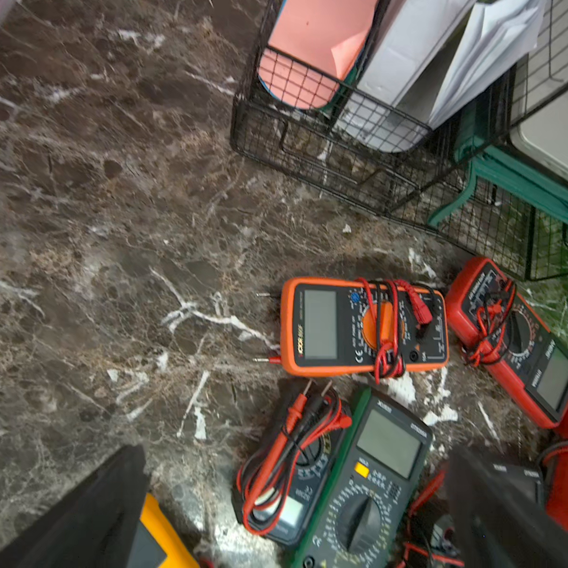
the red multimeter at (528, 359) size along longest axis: 0.183 m
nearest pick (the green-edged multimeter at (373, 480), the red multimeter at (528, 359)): the green-edged multimeter
